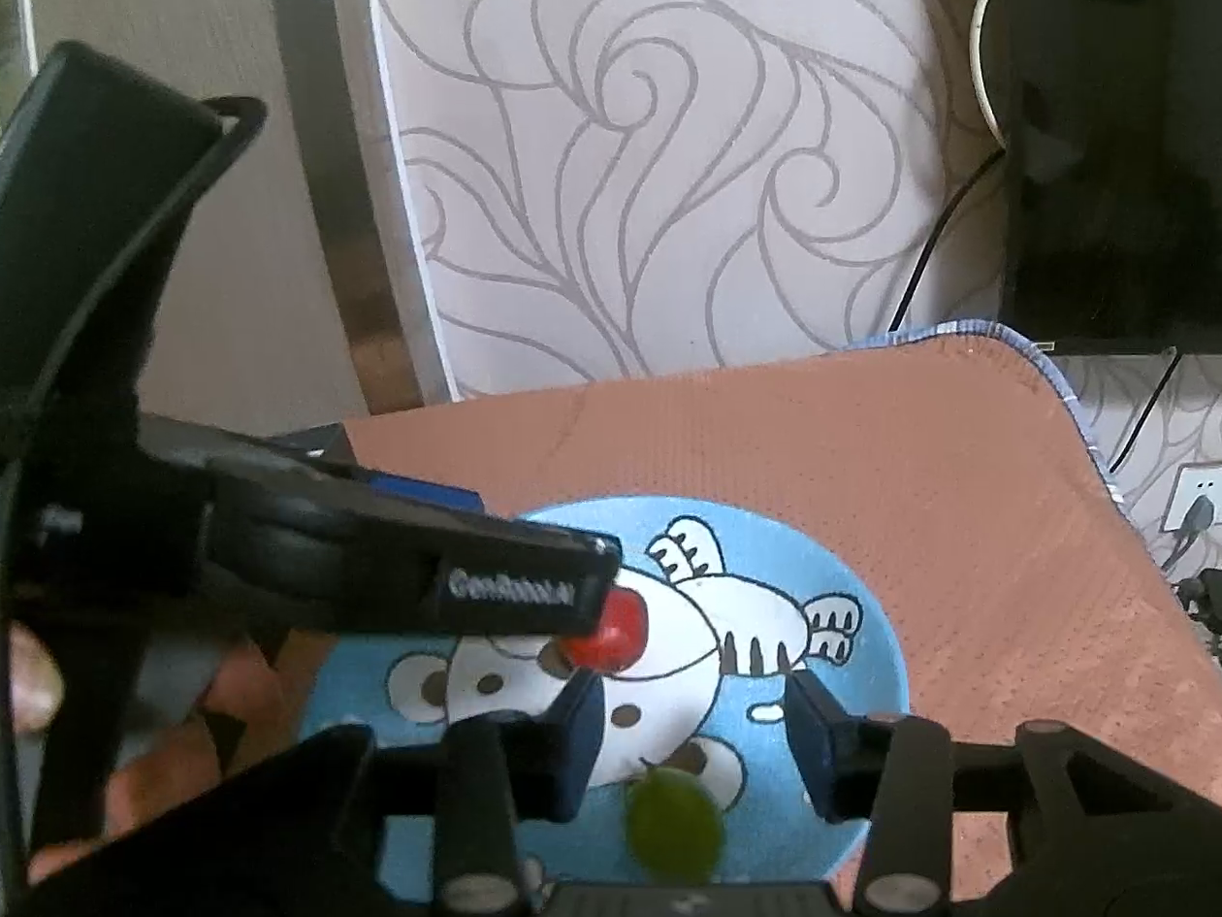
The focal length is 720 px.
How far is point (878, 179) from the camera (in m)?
0.508
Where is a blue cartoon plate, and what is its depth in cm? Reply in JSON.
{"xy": [743, 599], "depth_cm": 28.1}
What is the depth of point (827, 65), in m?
0.457
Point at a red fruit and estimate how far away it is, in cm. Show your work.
Location: (625, 625)
Edges: (580, 668), (645, 605)
Apparent size = sqrt((645 - 580)**2 + (668 - 605)**2) = 91 px
True size ~ 3.3 cm
Distance from the camera = focal length * true size / apparent size = 720 * 3.3 / 91 = 26.1 cm
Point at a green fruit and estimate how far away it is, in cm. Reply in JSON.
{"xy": [679, 831], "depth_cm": 19.1}
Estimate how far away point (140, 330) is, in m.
0.076
